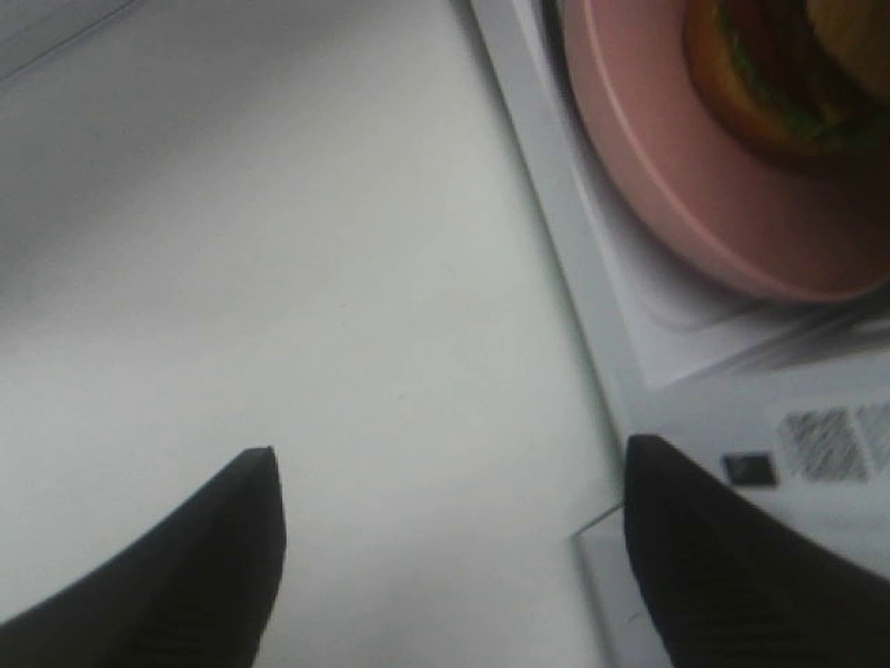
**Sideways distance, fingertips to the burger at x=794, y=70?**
14.6 cm right.

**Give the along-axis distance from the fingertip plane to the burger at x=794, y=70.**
19.8 cm.

